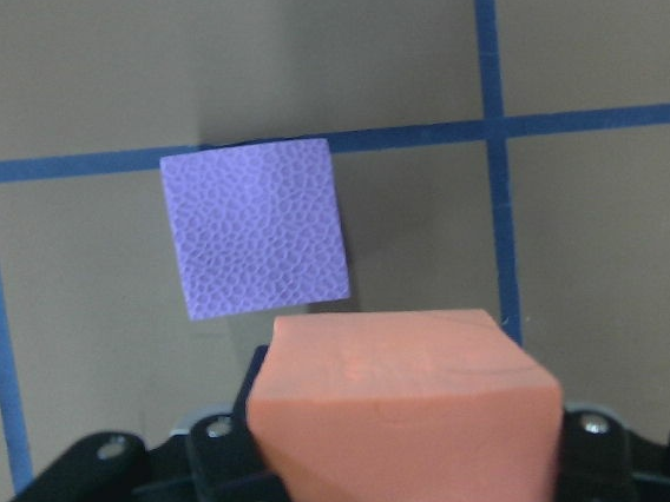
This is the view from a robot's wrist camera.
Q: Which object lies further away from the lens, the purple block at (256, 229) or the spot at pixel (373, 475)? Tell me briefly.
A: The purple block at (256, 229), by depth.
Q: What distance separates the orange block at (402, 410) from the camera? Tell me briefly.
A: The camera is 111 millimeters from the orange block at (402, 410).
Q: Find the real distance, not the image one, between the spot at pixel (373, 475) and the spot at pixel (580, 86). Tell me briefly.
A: The distance is about 200 millimeters.
